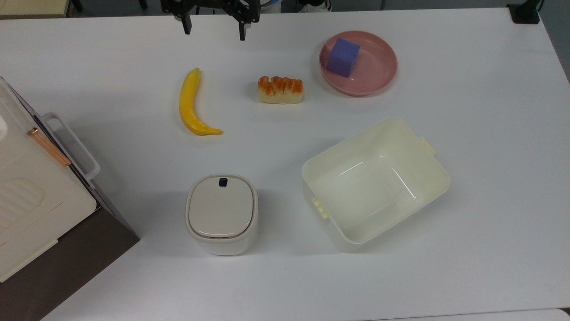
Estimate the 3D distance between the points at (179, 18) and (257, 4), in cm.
12.8
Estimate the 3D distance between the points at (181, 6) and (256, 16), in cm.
11.4
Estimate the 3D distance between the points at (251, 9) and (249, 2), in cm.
1.4
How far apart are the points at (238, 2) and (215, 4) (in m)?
0.037
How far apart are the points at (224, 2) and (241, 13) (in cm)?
4.3
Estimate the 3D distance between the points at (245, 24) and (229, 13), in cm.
3.8
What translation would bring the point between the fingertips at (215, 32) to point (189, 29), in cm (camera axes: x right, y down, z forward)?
-4.2, -0.4, -0.4
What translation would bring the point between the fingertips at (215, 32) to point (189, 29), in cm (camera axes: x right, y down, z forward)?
-4.2, -0.3, -0.8
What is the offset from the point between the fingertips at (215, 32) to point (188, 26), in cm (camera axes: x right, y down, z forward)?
-4.1, -0.6, -1.4
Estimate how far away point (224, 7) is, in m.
0.587
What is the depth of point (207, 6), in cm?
59.7
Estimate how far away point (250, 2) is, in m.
0.579
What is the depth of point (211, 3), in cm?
59.0
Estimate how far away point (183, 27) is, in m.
0.647
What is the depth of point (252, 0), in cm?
57.5
